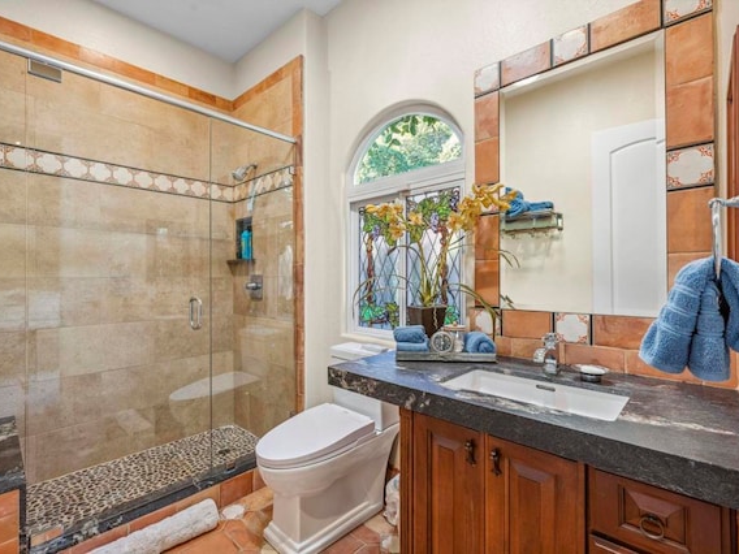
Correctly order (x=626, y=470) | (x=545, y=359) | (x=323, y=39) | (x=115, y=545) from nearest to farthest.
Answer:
(x=626, y=470) < (x=545, y=359) < (x=115, y=545) < (x=323, y=39)

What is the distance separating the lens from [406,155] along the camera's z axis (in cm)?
202

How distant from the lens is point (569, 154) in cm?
141

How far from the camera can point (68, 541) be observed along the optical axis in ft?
5.04

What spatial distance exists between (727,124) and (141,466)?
3003 millimetres

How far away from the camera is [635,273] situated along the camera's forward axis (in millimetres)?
1261

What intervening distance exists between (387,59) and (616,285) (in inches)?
63.4

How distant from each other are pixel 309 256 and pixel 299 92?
3.37ft

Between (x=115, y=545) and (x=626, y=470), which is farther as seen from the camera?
(x=115, y=545)

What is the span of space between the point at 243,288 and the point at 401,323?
47.5 inches

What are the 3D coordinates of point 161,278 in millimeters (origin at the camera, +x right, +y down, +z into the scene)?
(-1341, 13, 2416)

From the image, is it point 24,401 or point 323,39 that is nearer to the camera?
point 24,401

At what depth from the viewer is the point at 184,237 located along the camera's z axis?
2.49 metres

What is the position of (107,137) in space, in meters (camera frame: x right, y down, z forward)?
(-1.56, -0.83, 2.23)

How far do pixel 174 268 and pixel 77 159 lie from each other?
79 cm

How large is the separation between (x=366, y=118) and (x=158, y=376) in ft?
6.80

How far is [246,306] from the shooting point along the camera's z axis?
259 centimetres

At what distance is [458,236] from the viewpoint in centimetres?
171

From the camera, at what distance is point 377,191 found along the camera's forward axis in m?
2.11

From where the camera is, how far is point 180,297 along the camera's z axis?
2464 millimetres

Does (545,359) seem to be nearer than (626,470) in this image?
No

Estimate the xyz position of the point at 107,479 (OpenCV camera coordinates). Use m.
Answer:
(-1.42, 1.09, 2.02)

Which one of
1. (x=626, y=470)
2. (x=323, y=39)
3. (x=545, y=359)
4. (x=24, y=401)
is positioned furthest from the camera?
(x=323, y=39)
